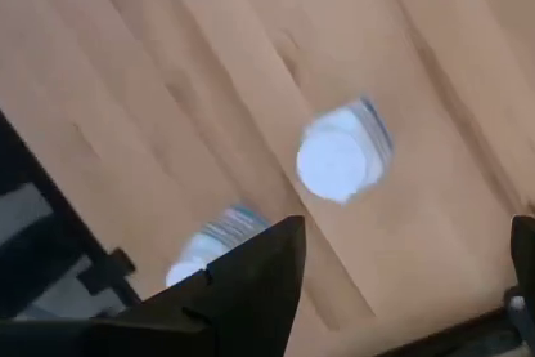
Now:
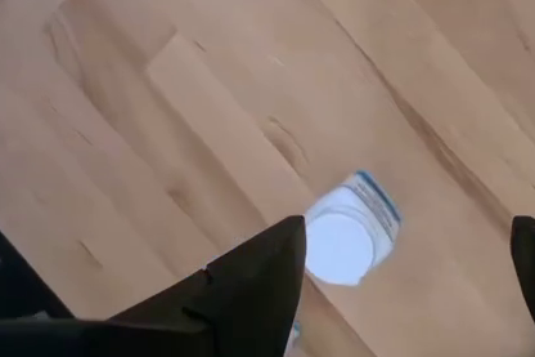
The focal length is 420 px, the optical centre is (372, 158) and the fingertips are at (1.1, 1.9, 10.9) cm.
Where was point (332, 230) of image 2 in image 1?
[328, 148]
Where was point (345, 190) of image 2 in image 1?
[346, 113]
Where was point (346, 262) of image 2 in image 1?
[338, 179]
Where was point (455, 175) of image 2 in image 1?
[455, 116]
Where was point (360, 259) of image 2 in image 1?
[352, 178]
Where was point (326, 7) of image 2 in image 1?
out of view
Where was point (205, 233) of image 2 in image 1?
[198, 134]
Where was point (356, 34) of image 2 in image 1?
out of view
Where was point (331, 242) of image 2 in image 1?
[325, 159]
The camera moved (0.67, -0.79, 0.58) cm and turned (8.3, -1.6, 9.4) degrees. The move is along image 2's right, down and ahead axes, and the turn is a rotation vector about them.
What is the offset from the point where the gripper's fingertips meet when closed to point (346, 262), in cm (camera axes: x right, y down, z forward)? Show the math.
Match in image 1: (338, 179)
Lens distortion: small
With the camera's turn undone = (338, 179) rotated by (-8.3, 1.6, -9.4) degrees = (358, 245)
Shift in y = 245 − 262 = -17 px
Pixels from centre = 245 − 158 = 87 px
Depth = (focal length × move down − pixels from centre × move ahead) / shift = (420 × (-0.79) − 87 × 0.58) / (-17) = (-331.8 − 50.46) / (-17) = -382.26 / (-17) = 22.5 cm
Right of the camera = (x − centre x) × depth / focal length = (346 − 372) × 22.5 / 420 = -1.4 cm
Down from the camera = (y − centre y) × depth / focal length = (262 − 158) × 22.5 / 420 = 5.6 cm
From the fingertips = (right, down, depth) − fingertips = (-1.4, 5.6, 22.5) − (1.1, 1.9, 10.9) = (-2.5, 3.7, 11.6) cm
Between the fingers? no
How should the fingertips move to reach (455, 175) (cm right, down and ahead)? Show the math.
Match in image 1: (455, 116)
Lens distortion: small
With the camera's turn undone = (455, 116) rotated by (-8.3, 1.6, -9.4) degrees = (464, 163)
Shift in y = 163 − 175 = -12 px
Pixels from centre = 163 − 158 = 5 px
Depth = (focal length × move down − pixels from centre × move ahead) / shift = (420 × (-0.79) − 5 × 0.58) / (-12) = (-331.8 − 2.9) / (-12) = -334.7 / (-12) = 27.9 cm
Right of the camera = (x − centre x) × depth / focal length = (455 − 372) × 27.9 / 420 = 5.5 cm
Down from the camera = (y − centre y) × depth / focal length = (175 − 158) × 27.9 / 420 = 1.1 cm
From the fingertips = (right, down, depth) − fingertips = (5.5, 1.1, 27.9) − (1.1, 1.9, 10.9) = (4.4, -0.8, 17.0) cm
Between the fingers? no
